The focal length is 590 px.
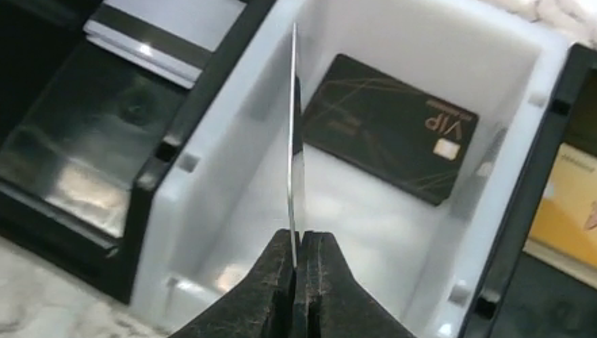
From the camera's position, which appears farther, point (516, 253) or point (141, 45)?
point (141, 45)

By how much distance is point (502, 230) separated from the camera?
21.6 centimetres

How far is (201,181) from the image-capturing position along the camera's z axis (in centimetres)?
22.5

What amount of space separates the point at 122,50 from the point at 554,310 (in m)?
0.256

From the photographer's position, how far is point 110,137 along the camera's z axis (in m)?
0.311

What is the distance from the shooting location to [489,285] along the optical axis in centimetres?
20.8

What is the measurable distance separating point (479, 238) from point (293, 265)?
11.9 cm

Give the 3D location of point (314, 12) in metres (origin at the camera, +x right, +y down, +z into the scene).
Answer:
(0.008, -0.071, 0.268)

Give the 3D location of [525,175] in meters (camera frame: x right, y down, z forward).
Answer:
(0.088, 0.002, 0.223)

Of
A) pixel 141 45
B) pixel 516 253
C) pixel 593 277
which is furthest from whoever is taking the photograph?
pixel 141 45

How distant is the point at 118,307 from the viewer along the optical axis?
28.2 centimetres

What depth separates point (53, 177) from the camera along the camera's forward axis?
30.3 cm

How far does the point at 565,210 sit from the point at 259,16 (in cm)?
17.4

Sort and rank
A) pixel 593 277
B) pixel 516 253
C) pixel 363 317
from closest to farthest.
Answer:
pixel 363 317 → pixel 516 253 → pixel 593 277

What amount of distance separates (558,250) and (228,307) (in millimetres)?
228

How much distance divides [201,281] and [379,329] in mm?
207

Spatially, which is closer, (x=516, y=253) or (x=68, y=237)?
(x=516, y=253)

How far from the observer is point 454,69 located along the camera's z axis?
0.932 ft

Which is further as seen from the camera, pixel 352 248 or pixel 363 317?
pixel 352 248

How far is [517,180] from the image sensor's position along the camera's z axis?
223mm

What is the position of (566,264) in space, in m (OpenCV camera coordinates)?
(0.132, 0.047, 0.281)

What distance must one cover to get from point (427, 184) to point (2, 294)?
0.212 meters

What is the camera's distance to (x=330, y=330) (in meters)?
0.084
